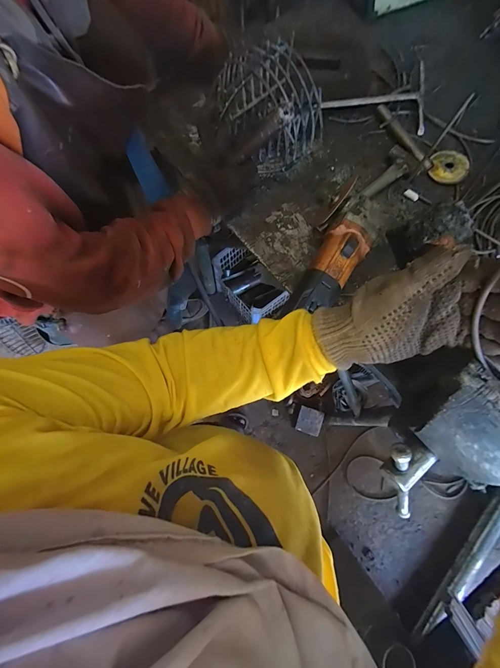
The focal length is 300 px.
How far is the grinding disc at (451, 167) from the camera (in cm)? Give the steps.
Edge pixels: (427, 170), (469, 170)
True size ≈ 8.1 cm
Size in pixels = 469 - 427 = 42 px
Distance from the camera = focal length × true size / size in pixels = 300 × 8.1 / 42 = 57.9 cm
